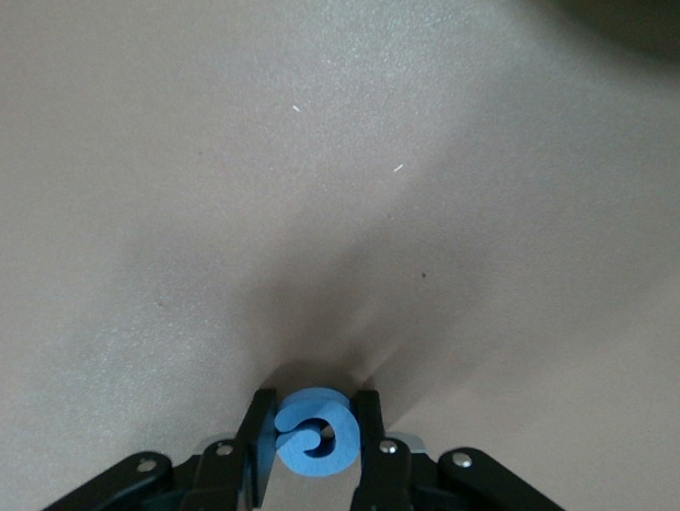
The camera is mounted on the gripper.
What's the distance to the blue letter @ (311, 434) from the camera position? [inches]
5.7
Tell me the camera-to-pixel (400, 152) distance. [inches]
5.6
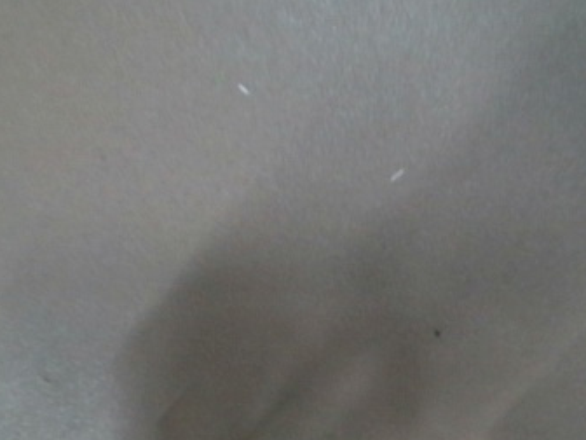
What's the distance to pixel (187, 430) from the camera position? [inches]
6.3
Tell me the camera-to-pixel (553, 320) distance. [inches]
6.1
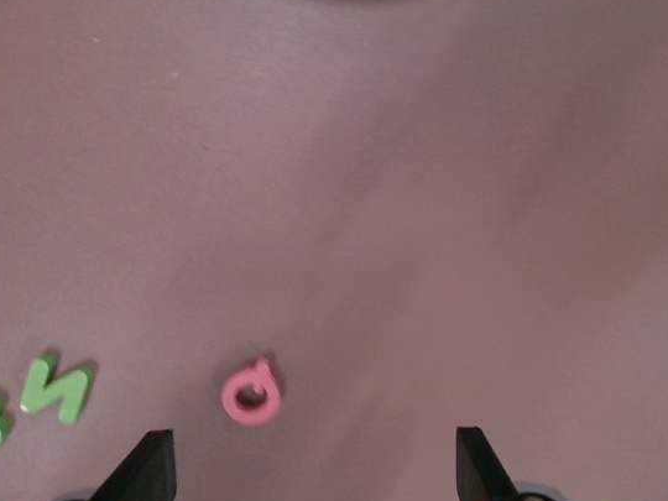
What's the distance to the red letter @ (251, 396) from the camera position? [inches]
10.8
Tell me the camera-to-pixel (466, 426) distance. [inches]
11.5
